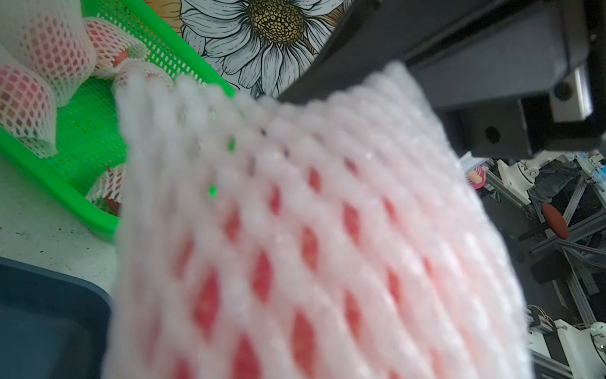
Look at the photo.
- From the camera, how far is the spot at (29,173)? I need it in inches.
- roughly 12.2 inches
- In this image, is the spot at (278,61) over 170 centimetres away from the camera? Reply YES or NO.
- NO
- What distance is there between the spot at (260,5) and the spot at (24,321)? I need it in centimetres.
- roughly 55.6 centimetres
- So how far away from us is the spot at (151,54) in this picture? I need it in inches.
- roughly 19.9 inches
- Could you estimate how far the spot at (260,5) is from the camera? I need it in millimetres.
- roughly 632 millimetres
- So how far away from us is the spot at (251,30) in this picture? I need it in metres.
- roughly 0.662 metres
